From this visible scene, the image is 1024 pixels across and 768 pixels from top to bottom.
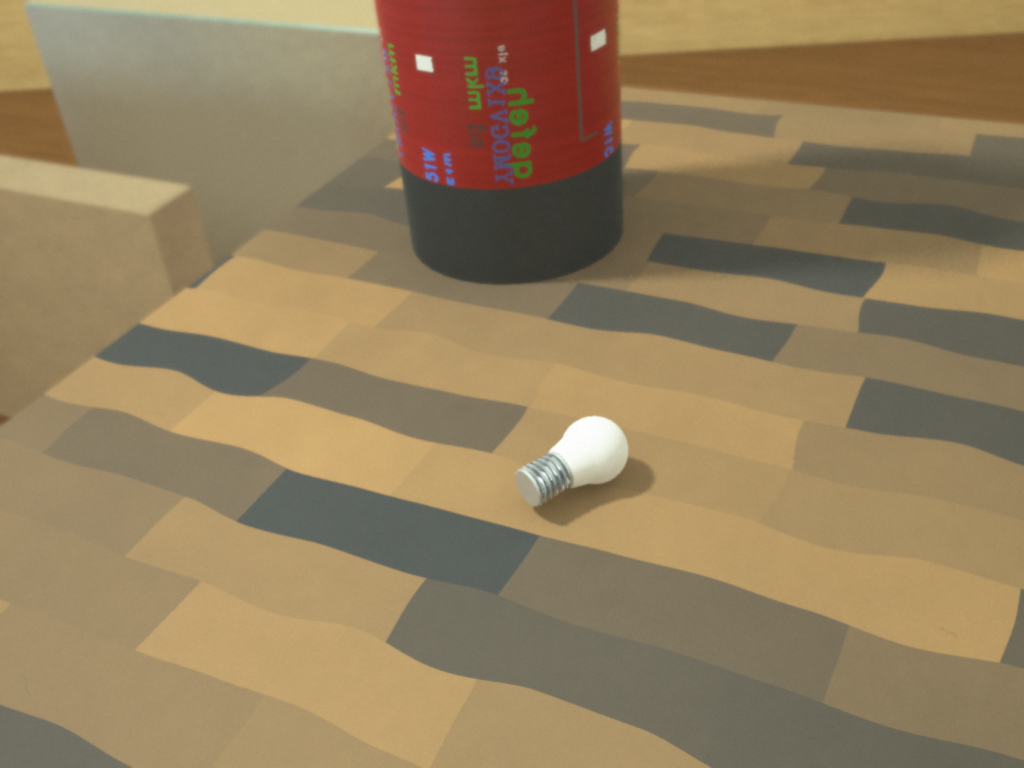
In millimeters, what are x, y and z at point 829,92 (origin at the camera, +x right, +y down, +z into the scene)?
(844, -775, 2855)

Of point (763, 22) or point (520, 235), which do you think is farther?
point (763, 22)

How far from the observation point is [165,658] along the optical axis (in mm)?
273

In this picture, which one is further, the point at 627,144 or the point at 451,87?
the point at 627,144

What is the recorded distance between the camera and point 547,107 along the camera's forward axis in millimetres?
372

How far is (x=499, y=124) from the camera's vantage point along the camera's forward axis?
37.2 cm

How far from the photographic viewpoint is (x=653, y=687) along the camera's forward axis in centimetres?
25.3

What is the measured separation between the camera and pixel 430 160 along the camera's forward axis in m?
0.391

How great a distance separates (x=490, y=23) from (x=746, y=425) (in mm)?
154

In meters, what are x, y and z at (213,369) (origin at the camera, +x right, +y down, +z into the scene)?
(-0.105, -0.005, 0.379)

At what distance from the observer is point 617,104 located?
0.399m

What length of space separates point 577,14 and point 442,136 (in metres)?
0.063

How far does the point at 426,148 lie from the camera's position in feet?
1.275

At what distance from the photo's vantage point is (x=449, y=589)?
0.931 feet

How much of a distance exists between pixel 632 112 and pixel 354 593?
13.10 inches

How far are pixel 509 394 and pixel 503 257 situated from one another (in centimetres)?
7.2

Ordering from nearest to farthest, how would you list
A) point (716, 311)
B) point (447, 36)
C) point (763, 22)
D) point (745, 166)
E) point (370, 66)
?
point (447, 36) < point (716, 311) < point (745, 166) < point (370, 66) < point (763, 22)
